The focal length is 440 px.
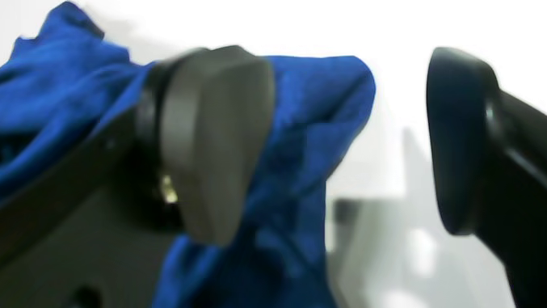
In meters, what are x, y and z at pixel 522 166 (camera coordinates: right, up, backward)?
(0.041, -0.002, -0.067)

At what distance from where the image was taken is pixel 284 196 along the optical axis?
183mm

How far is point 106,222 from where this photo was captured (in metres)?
0.079

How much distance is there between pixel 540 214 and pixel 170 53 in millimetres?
240

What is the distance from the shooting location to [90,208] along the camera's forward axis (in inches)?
2.93

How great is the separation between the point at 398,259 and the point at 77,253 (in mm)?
170

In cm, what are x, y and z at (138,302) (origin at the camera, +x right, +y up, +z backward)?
(-2.4, -2.7, -9.0)

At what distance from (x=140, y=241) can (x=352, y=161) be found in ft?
0.497

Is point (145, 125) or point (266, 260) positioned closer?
point (145, 125)

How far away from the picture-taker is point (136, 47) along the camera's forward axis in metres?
0.281

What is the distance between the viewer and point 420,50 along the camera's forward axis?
214mm

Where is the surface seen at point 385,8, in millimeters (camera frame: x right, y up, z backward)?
(59, 77, -223)

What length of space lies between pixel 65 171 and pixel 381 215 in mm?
165

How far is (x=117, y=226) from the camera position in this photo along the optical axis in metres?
0.082

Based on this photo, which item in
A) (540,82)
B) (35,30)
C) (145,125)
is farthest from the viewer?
(35,30)

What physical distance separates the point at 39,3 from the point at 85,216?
289 millimetres

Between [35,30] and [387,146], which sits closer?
[387,146]

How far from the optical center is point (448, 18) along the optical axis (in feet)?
0.687

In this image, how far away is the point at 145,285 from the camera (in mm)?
92

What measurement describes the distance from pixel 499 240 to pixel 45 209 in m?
0.075

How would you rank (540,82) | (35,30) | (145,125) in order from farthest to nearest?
(35,30) > (540,82) > (145,125)

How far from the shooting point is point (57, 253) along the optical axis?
6.9 cm
